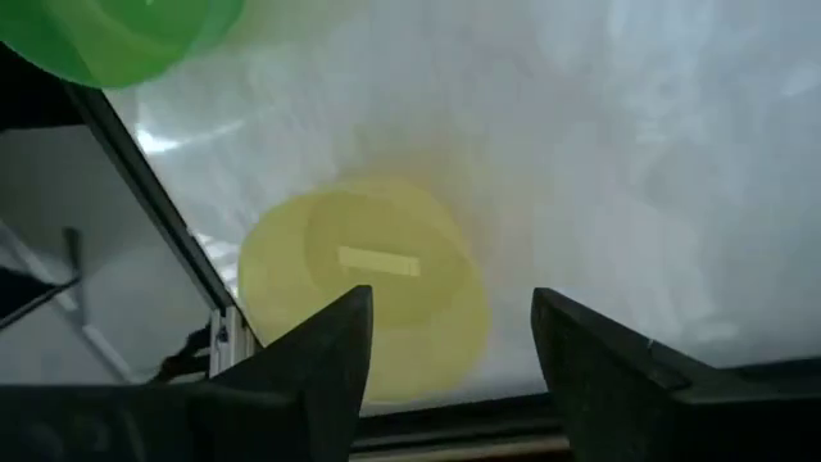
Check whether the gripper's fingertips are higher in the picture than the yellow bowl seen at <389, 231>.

no

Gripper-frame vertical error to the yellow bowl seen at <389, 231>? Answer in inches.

down: 1.0 in

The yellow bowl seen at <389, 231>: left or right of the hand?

left

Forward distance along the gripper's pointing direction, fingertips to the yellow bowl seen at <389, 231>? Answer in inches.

~4.8 in

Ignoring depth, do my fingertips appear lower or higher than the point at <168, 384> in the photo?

higher

